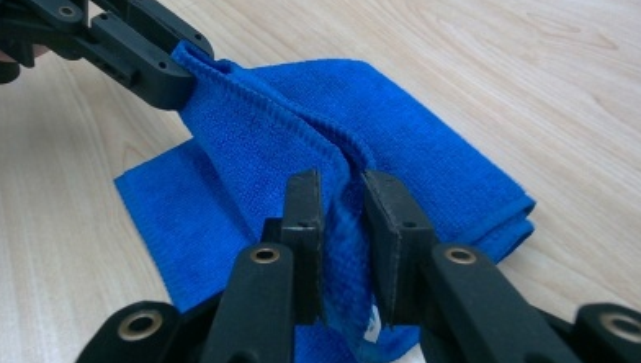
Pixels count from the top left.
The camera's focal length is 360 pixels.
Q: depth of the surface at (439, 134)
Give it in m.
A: about 0.167 m
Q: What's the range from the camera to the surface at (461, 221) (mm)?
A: about 133 mm
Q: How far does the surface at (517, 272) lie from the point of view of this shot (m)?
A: about 0.152 m
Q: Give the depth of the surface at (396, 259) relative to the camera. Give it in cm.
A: about 7.4 cm
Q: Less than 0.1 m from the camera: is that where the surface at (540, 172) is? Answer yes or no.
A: no
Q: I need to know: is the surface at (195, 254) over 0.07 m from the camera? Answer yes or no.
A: yes
